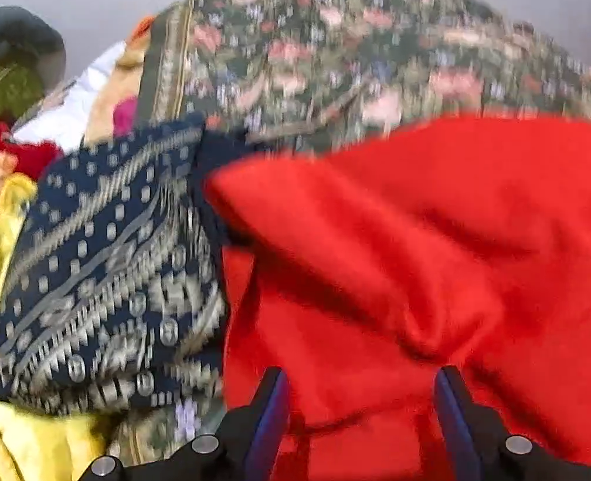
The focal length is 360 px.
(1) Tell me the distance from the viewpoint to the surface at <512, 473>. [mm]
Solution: about 55 mm
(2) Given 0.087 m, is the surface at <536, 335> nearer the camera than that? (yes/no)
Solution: no
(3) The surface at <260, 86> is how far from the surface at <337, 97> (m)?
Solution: about 0.107 m
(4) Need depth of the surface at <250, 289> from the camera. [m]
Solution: about 0.197 m
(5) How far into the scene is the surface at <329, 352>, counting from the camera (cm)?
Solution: about 17.7 cm
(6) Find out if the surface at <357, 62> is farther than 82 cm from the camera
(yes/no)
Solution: no
